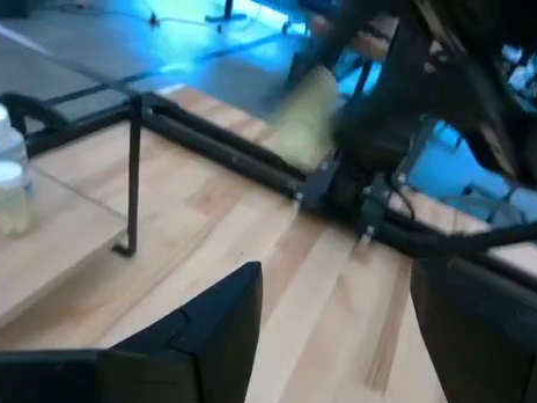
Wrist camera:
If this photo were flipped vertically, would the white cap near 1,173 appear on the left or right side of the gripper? left
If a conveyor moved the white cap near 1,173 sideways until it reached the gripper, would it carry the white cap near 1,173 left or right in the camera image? right
